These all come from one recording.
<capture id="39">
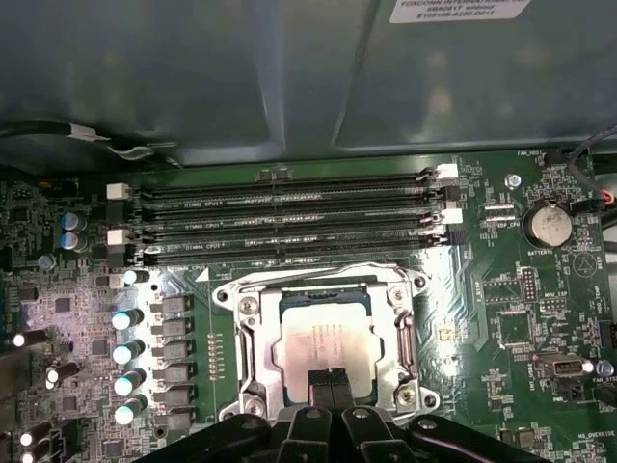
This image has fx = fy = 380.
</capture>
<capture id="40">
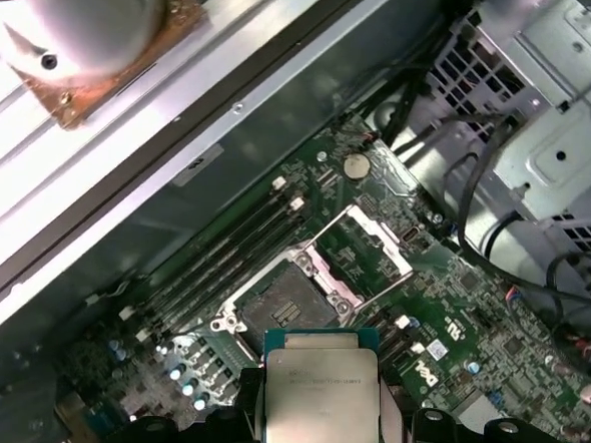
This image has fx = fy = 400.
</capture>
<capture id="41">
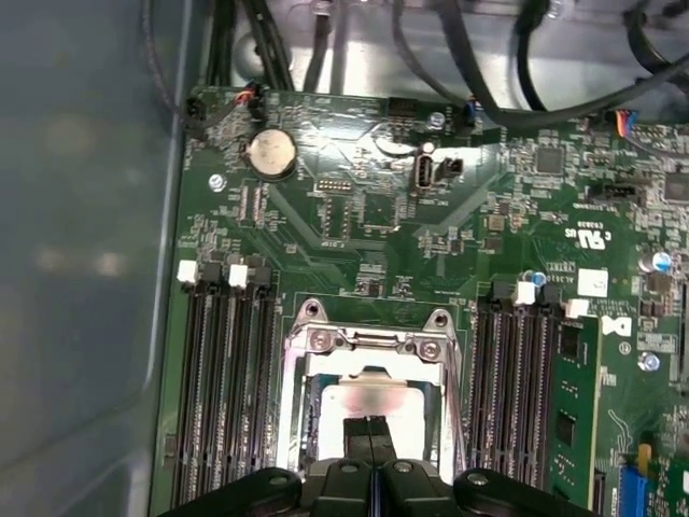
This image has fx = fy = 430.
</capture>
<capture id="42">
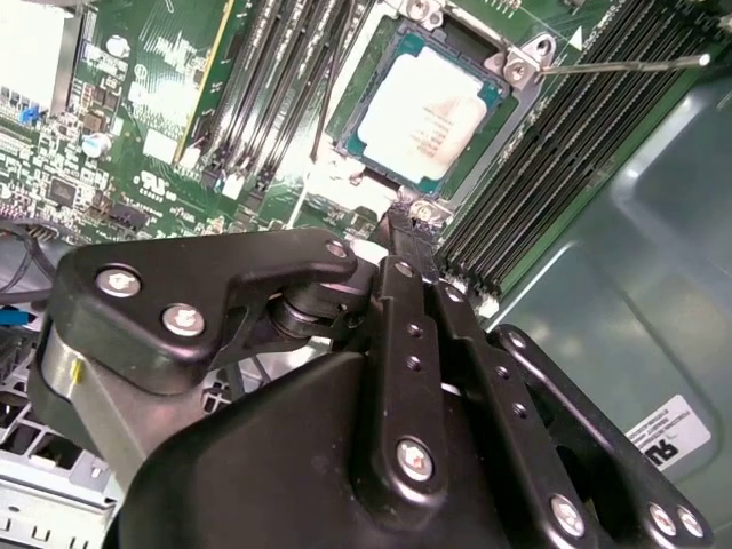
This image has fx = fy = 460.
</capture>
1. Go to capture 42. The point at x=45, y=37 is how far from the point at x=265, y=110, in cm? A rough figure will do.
9 cm
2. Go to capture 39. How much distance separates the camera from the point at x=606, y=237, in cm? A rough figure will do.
20 cm
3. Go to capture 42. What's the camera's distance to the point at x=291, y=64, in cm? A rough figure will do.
18 cm
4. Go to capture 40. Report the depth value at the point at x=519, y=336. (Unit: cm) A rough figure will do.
30 cm
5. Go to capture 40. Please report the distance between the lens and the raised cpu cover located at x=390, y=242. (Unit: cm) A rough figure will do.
26 cm
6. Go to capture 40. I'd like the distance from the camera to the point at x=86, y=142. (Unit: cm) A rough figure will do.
34 cm
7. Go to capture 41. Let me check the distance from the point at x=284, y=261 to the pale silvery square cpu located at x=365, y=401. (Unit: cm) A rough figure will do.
7 cm
